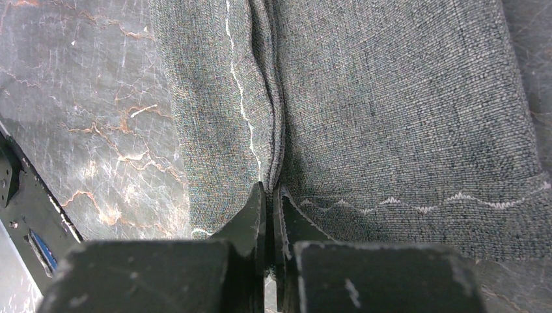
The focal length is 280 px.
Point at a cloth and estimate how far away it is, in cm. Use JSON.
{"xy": [374, 83], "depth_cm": 12.7}
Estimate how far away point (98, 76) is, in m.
0.240
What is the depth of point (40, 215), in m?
0.317
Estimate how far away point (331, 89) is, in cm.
13.7
